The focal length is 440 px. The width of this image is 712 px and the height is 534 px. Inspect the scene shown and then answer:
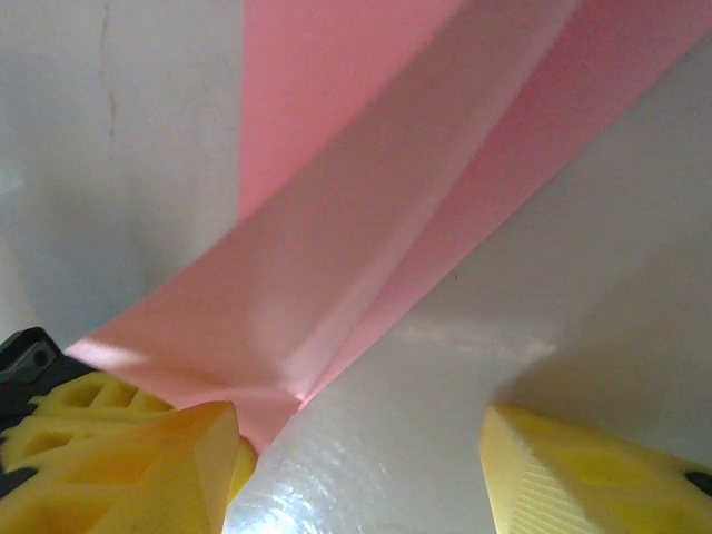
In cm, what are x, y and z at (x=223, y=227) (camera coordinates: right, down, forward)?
(-3.6, -1.1, 12.1)

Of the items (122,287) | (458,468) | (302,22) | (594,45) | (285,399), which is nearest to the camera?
(594,45)

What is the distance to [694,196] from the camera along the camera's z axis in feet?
0.198

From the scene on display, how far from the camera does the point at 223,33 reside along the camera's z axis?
0.316ft

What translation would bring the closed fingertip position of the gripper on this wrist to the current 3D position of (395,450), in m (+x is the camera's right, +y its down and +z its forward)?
(0.010, 0.015, 0.021)

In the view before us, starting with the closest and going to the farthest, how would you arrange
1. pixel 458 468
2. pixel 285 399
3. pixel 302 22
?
1. pixel 302 22
2. pixel 458 468
3. pixel 285 399

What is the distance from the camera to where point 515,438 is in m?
0.075

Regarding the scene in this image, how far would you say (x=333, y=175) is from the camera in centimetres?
9.4

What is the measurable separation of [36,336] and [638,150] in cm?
20.2

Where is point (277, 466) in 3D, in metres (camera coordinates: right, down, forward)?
(-0.027, 0.071, 0.154)

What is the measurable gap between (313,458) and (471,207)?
100 mm

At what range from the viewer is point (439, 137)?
7.8 centimetres

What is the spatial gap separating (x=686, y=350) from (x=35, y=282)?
0.269 metres

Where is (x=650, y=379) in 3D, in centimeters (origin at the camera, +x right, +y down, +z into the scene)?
(5.0, 1.9, 7.3)

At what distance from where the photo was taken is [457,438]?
102mm

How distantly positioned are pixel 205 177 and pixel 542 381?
0.096m

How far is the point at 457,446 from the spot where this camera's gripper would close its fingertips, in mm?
26

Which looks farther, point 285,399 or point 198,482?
point 285,399

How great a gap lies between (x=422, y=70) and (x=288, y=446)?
12.1 centimetres

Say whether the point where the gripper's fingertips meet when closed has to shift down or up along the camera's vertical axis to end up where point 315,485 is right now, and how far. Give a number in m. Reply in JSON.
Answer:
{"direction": "down", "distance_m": 0.039}

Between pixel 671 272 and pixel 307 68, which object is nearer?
pixel 671 272

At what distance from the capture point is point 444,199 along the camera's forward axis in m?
0.082

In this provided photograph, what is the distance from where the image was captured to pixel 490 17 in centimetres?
6.6

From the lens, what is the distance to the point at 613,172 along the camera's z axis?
2.55 inches

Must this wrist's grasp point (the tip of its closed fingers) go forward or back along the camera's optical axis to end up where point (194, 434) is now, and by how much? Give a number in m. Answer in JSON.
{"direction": "back", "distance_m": 0.019}

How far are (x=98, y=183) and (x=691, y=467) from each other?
0.572 feet
